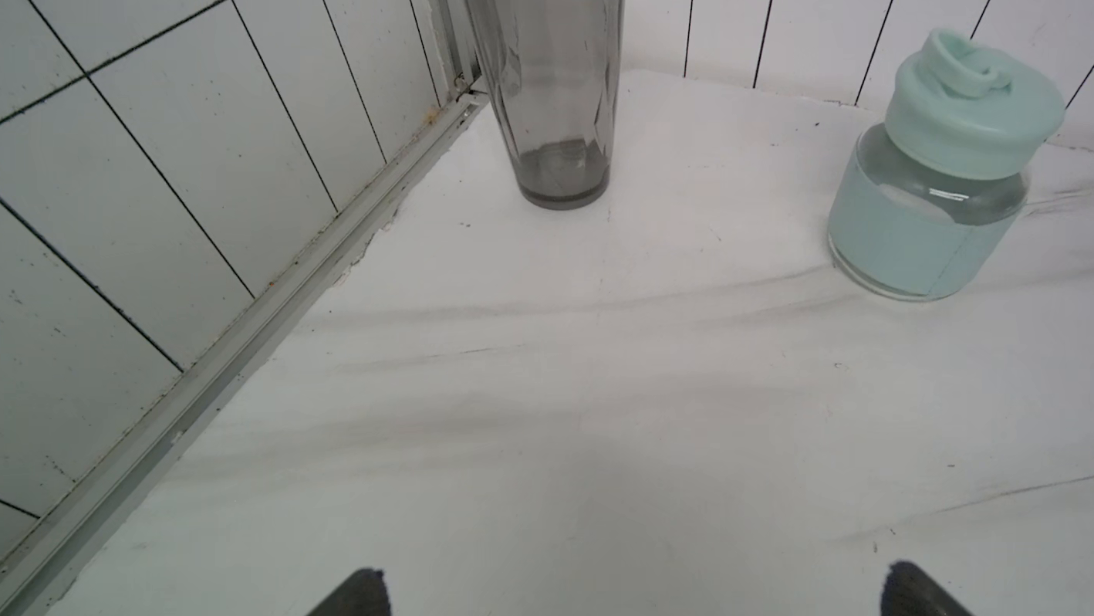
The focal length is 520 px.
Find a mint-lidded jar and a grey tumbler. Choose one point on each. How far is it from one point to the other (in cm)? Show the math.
Mint-lidded jar: pixel (939, 172), depth ≈ 22.4 cm
Grey tumbler: pixel (545, 49), depth ≈ 24.5 cm
Offset across the image ≈ 18.2 cm
Depth offset = 24.5 - 22.4 = 2.1 cm
Distance = √(offset across the image² + depth offset²) = √(18.2² + 2.1²) = 18.3 cm
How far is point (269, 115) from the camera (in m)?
0.331
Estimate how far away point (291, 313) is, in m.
0.277
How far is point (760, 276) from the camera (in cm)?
27.1
